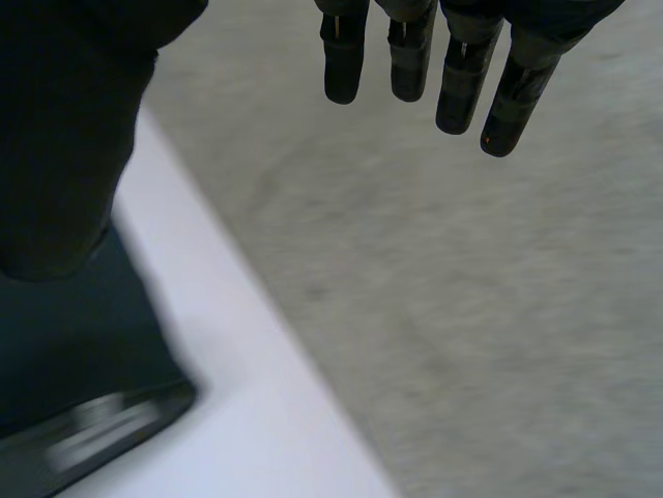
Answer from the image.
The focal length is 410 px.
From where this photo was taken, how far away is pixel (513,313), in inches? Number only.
21.7
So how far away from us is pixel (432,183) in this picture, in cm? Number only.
57.7
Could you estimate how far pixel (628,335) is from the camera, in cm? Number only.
51.6
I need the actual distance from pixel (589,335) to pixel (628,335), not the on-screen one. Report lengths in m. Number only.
0.044
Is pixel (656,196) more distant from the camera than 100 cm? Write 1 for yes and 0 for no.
0
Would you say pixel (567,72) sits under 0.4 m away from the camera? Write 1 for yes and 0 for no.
0
